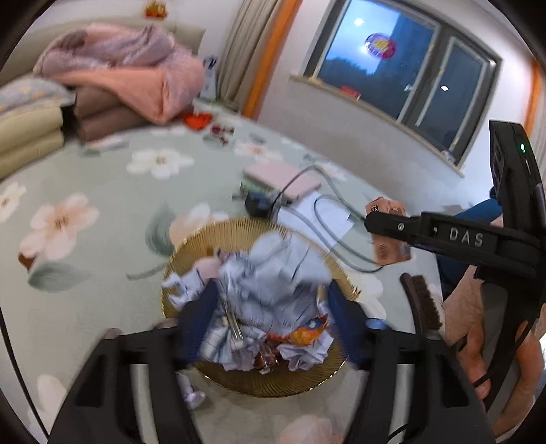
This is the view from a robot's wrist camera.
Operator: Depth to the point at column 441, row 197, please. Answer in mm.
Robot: about 1292 mm
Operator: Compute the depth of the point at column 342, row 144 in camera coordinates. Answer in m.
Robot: about 1.525 m
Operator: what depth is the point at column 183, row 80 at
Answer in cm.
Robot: about 69.4 cm
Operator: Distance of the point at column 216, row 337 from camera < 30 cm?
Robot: yes
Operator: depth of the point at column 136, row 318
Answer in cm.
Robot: about 22.4 cm
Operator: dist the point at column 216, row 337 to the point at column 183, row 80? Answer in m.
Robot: about 0.966 m
